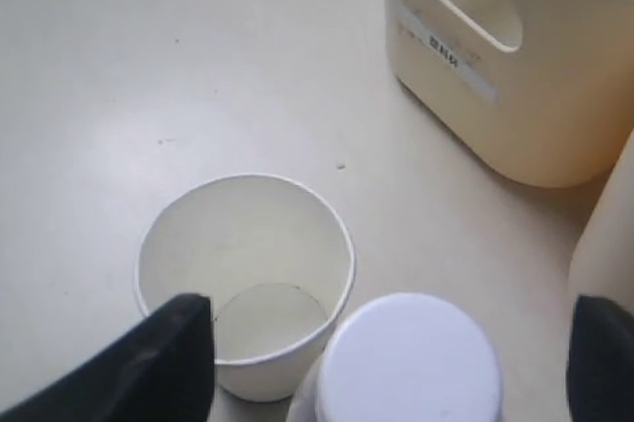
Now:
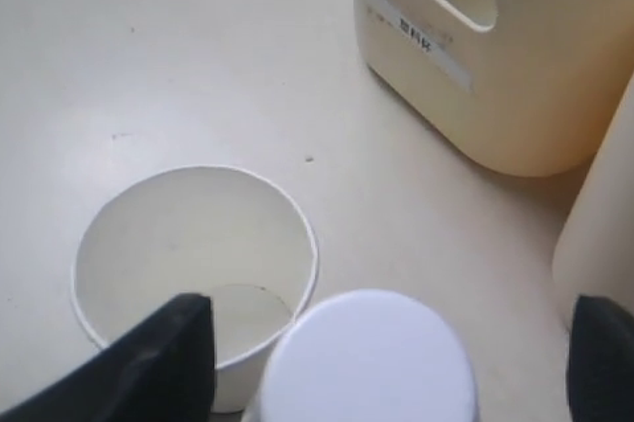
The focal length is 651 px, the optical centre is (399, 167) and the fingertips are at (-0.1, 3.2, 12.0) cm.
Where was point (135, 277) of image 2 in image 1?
[188, 275]
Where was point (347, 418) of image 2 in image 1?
[392, 402]
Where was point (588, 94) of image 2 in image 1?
[606, 112]
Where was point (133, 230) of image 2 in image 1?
[187, 233]
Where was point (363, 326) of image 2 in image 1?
[406, 323]
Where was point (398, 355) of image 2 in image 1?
[435, 350]
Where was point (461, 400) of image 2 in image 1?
[487, 391]
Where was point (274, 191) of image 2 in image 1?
[315, 199]
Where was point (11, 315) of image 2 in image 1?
[71, 308]
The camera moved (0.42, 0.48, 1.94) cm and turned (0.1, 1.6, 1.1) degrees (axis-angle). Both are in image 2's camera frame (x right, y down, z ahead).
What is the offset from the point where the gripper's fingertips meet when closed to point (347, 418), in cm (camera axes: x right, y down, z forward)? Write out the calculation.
In image 1: (392, 402)
Lens distortion: small
With the camera's turn undone = (392, 402) rotated by (-0.1, -1.6, -1.1) degrees = (378, 404)
Disparity in x = 378 − 347 = 31 px
Pixels from centre = 378 − 399 = -21 px
Depth = (focal length × move right − pixels from centre × move ahead) / disparity = (651 × 0.42 − (-21) × 1.94) / 31 = (273.42 − (-40.74)) / 31 = 314.16 / 31 = 10.1 cm
Right of the camera = (x − centre x) × depth / focal length = (347 − 399) × 10.1 / 651 = -0.8 cm
Down from the camera = (y − centre y) × depth / focal length = (418 − 167) × 10.1 / 651 = 3.9 cm
Offset = (right, down, depth) − fingertips = (-0.8, 3.9, 10.1) − (-0.1, 3.2, 12.0) = (-0.7, 0.7, -1.9) cm
Between the fingers? yes
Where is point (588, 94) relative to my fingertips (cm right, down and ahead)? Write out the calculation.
In image 1: (606, 112)
Lens distortion: small
With the camera's turn undone = (606, 112) rotated by (-0.1, -1.6, -1.1) degrees = (585, 110)
Disparity in y = 110 − 94 = 16 px
Pixels from centre = 110 − 167 = -57 px
Depth = (focal length × move down − pixels from centre × move ahead) / disparity = (651 × 0.48 − (-57) × 1.94) / 16 = (312.48 − (-110.58)) / 16 = 423.06 / 16 = 26.4 cm
Right of the camera = (x − centre x) × depth / focal length = (588 − 399) × 26.4 / 651 = 7.7 cm
Down from the camera = (y − centre y) × depth / focal length = (94 − 167) × 26.4 / 651 = -3.0 cm
Offset = (right, down, depth) − fingertips = (7.7, -3.0, 26.4) − (-0.1, 3.2, 12.0) = (7.8, -6.2, 14.4) cm
Between the fingers? no
